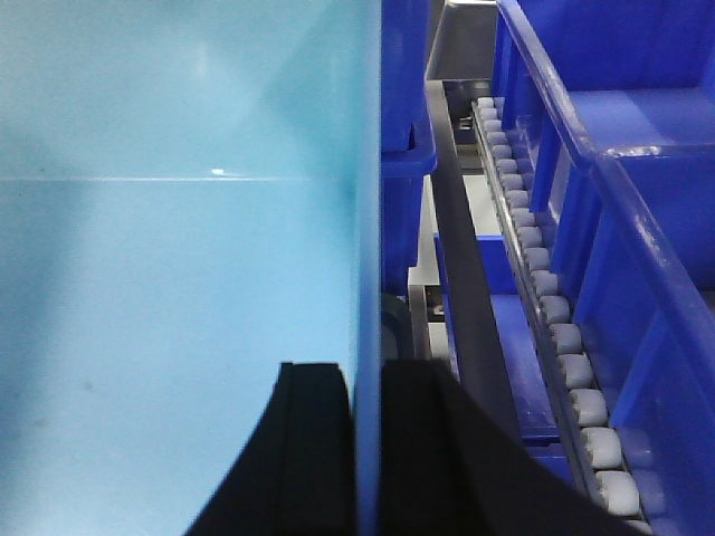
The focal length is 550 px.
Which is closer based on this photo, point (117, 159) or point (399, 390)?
point (399, 390)

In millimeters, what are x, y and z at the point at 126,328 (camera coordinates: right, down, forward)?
(-88, 30, 212)

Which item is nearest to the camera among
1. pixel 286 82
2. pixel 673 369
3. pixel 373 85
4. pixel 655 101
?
pixel 373 85

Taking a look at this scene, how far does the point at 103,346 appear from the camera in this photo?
0.21 meters

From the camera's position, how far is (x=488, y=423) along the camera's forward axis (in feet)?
0.30

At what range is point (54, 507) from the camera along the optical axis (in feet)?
0.64

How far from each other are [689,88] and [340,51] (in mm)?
832

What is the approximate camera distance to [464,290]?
55.0 centimetres

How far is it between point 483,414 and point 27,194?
21.5cm

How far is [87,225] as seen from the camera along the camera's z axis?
22.1 cm

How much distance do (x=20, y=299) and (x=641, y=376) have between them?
0.36 metres

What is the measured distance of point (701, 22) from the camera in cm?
79.8

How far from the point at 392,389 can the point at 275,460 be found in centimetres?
2.7

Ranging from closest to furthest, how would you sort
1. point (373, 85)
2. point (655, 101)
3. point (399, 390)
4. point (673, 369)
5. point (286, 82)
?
point (399, 390) → point (373, 85) → point (286, 82) → point (673, 369) → point (655, 101)

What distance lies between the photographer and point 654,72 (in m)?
0.84

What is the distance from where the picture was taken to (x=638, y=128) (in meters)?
0.75

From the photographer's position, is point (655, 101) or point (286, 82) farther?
point (655, 101)

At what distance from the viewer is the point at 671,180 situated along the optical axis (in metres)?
0.46

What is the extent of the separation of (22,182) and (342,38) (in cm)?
14.6

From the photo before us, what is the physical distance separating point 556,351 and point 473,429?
0.45m

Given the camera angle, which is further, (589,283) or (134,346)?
(589,283)

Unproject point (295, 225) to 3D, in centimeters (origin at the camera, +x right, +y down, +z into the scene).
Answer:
(-2.5, -1.0, 22.1)

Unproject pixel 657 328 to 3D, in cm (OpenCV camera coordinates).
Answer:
(18.5, 4.9, 34.3)
